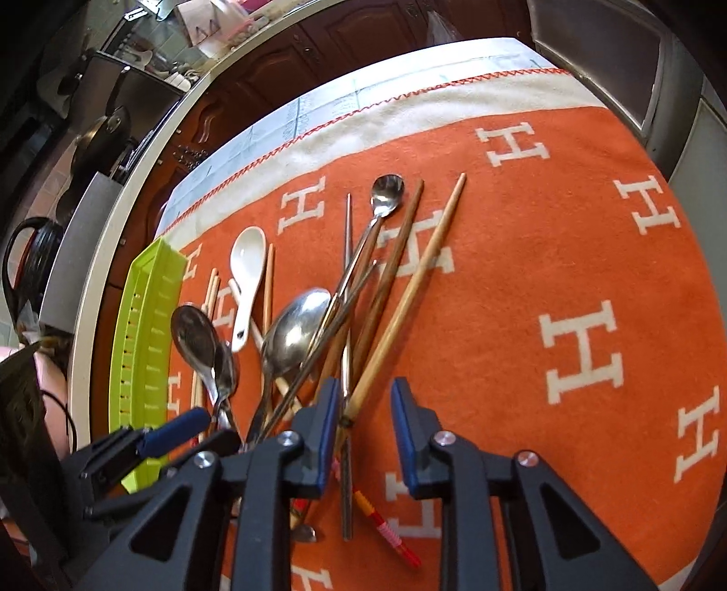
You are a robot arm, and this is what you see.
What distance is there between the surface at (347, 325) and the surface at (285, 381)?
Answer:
Around 5.3 cm
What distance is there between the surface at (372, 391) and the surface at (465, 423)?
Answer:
Around 5.3 cm
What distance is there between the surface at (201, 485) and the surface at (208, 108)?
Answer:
Around 100.0 cm
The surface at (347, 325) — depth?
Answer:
Around 15.7 cm
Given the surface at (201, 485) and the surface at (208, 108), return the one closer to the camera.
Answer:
The surface at (201, 485)
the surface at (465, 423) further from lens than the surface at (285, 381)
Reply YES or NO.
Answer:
NO
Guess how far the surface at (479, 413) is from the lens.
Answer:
Around 12.2 cm
